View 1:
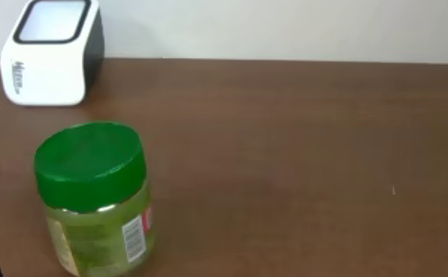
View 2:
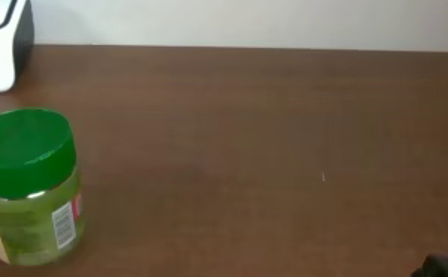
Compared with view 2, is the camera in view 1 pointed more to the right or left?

left

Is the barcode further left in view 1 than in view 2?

no

